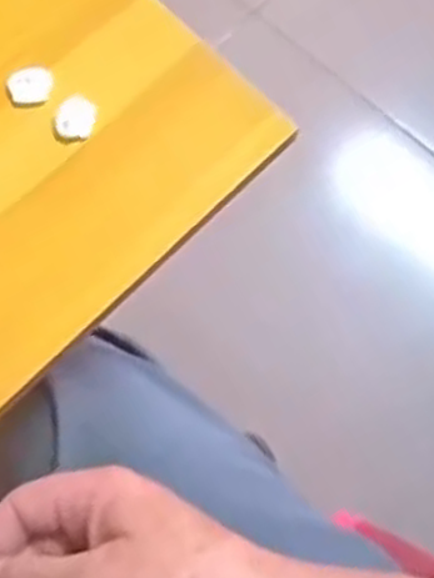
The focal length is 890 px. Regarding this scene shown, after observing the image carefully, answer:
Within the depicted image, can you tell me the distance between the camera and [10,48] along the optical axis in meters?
0.482

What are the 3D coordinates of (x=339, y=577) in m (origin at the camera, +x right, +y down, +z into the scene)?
(0.049, 0.114, 0.368)

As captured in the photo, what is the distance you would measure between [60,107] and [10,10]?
67mm

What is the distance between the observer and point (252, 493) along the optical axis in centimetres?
54.5

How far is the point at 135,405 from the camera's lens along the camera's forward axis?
0.556 metres

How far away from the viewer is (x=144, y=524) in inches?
14.71

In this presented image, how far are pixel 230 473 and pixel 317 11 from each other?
82.7cm

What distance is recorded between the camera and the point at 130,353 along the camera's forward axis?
55.5 centimetres

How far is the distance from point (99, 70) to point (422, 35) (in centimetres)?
77.5

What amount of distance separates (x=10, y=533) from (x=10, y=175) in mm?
177

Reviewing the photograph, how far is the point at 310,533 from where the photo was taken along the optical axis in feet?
1.773

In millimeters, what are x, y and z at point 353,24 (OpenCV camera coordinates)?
(188, -366, 1181)

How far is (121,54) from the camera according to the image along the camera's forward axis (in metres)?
0.475

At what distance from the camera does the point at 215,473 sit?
0.550 meters

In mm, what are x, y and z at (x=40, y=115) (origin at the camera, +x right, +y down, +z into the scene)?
(-94, -93, 474)

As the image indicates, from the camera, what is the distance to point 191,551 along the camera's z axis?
0.367 metres
